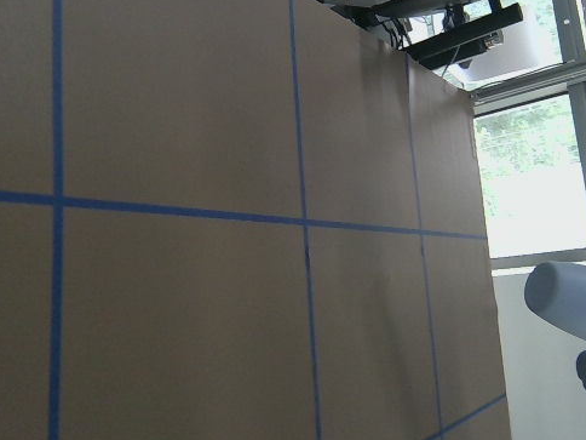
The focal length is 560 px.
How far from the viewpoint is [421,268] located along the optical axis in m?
1.145

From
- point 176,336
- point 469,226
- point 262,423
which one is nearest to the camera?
point 176,336

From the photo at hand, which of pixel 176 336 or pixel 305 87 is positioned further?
pixel 305 87

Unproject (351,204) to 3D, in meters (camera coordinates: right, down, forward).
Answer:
(0.101, -0.027, 0.964)

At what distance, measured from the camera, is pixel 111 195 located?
0.592 m

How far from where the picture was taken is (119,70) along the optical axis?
2.042 feet

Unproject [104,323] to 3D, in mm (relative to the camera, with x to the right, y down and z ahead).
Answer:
(-187, 102, 567)

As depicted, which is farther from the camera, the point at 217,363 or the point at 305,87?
the point at 305,87

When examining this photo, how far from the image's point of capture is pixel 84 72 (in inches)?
23.09

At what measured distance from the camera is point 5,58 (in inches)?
20.61

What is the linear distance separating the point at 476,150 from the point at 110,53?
1128 millimetres

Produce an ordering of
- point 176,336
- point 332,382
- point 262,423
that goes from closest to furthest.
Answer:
point 176,336, point 262,423, point 332,382

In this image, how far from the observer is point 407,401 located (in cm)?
101.8

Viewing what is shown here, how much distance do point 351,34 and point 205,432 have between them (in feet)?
2.450

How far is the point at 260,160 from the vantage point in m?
0.791

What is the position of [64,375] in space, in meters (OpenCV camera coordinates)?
(-0.210, 0.143, 0.528)

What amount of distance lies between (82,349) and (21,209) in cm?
14.4

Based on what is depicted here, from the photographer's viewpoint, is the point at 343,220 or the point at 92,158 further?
the point at 343,220

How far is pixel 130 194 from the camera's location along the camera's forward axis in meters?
0.610

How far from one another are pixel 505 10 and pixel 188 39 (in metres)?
0.789

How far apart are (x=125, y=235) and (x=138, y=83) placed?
0.178m

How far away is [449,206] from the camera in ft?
4.283

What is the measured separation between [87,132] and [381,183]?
2.011 feet
